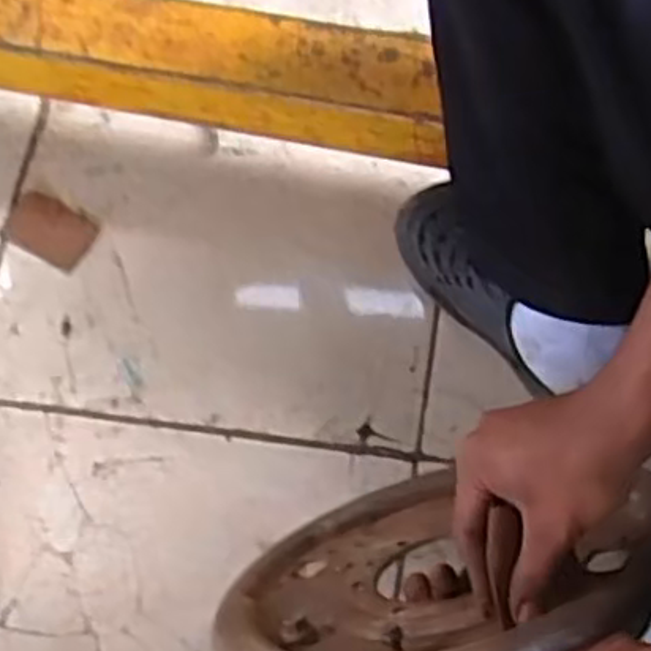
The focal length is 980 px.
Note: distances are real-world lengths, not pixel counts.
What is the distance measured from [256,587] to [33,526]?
0.749 ft

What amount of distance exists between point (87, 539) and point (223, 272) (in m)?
0.246

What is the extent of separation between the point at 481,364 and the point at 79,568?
359mm

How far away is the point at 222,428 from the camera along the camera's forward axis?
2.657 feet

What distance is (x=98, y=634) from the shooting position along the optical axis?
767 mm

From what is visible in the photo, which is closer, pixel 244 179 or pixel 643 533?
pixel 643 533

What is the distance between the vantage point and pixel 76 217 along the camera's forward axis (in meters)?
0.887

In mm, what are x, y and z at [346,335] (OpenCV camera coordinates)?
(18, 9, 826)

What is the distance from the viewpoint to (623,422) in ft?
1.543

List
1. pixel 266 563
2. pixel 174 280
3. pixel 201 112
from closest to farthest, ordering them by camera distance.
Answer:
1. pixel 266 563
2. pixel 201 112
3. pixel 174 280

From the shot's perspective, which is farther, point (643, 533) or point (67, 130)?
point (67, 130)

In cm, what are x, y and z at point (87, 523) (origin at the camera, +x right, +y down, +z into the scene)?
(-19.1, 16.0, 79.8)

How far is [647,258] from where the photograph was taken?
1.976 feet

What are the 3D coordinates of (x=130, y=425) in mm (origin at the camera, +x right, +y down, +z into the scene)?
(-161, 83, 822)

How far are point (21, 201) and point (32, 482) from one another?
258 mm

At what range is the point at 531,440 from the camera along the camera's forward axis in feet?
1.619

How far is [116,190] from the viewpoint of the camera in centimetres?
88.7

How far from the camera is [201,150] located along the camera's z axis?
0.905m

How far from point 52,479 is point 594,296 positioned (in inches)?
18.10

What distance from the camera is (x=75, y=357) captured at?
85.1cm

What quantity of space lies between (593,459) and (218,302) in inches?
17.24

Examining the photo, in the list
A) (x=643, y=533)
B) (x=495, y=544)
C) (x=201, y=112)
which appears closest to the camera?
(x=495, y=544)
